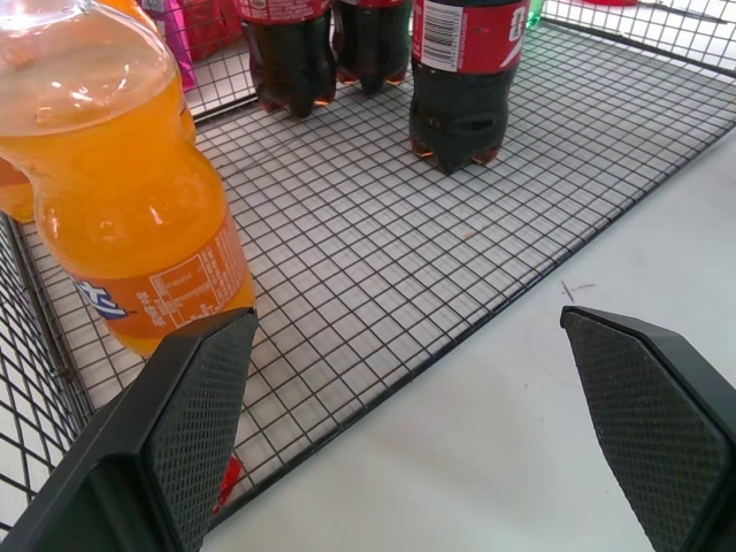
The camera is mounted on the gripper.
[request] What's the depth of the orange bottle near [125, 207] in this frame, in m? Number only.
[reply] 0.138
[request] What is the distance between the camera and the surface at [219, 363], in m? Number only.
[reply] 0.082
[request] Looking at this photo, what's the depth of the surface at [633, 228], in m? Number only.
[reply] 0.250
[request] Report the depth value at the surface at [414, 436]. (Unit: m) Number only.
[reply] 0.180
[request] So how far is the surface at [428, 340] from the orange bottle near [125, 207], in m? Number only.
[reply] 0.133
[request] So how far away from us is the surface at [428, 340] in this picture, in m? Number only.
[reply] 0.208
